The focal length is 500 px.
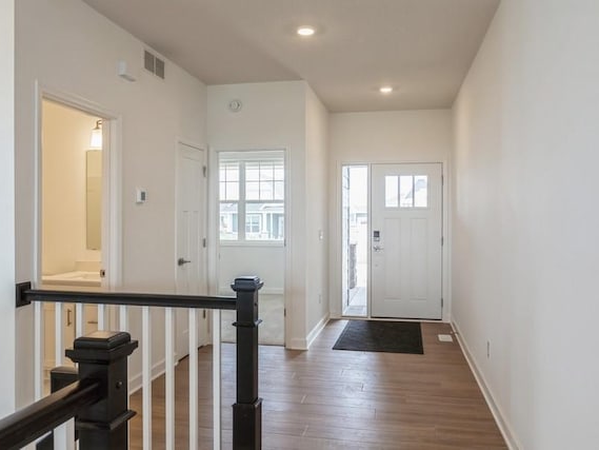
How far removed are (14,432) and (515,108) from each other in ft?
9.27

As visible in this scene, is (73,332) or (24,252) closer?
(24,252)

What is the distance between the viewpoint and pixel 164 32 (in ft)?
12.2

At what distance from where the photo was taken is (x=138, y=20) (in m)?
3.47

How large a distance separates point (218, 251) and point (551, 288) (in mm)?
3709

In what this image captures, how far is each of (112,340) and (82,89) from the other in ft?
8.76

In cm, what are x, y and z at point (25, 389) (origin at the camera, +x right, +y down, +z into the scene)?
(-147, 88, 267)

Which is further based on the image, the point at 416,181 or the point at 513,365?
the point at 416,181

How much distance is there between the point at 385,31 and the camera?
370cm

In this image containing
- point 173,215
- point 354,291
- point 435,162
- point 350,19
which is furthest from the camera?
point 354,291

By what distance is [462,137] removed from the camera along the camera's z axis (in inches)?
204

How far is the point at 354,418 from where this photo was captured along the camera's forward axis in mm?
3269

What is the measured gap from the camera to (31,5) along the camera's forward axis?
2.74m

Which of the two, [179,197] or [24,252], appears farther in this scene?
[179,197]

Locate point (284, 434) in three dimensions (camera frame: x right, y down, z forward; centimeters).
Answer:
(-9, 128, 305)

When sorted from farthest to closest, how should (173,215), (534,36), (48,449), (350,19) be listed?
(173,215) > (350,19) > (534,36) > (48,449)

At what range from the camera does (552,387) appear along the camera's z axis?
7.10 ft

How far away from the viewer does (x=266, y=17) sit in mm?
3446

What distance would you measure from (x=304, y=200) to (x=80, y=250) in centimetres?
217

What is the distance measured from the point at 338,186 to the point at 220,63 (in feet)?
8.49

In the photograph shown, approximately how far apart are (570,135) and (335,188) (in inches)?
184

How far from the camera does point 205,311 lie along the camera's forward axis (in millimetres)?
5192

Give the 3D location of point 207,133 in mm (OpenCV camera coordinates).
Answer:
(-961, -961, 5228)
